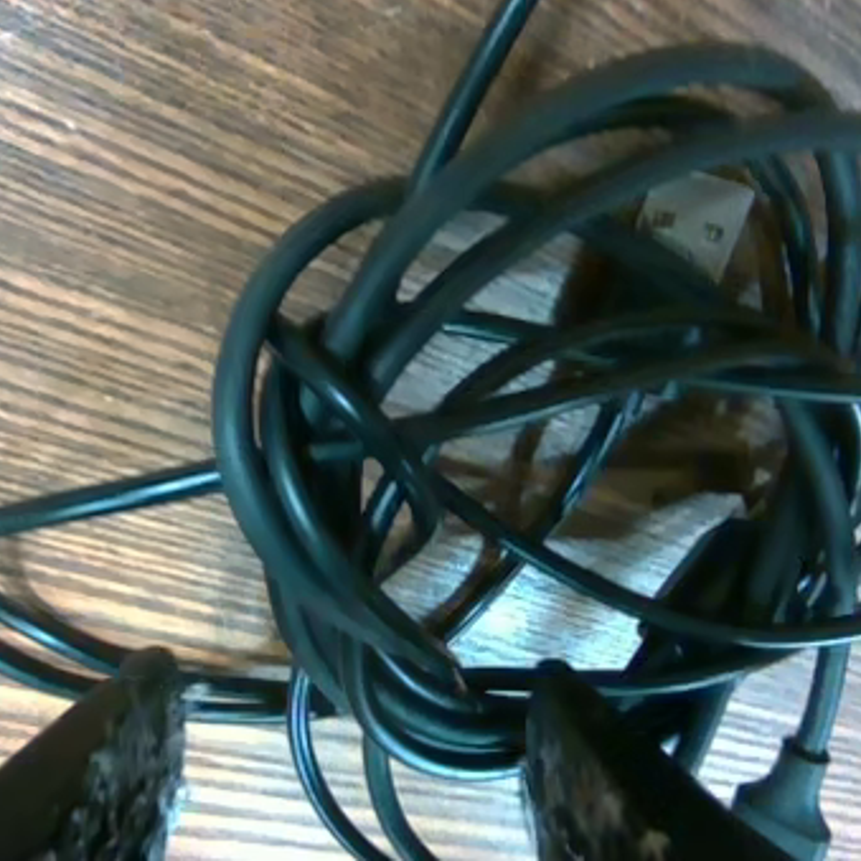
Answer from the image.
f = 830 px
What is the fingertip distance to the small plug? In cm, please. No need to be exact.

8 cm

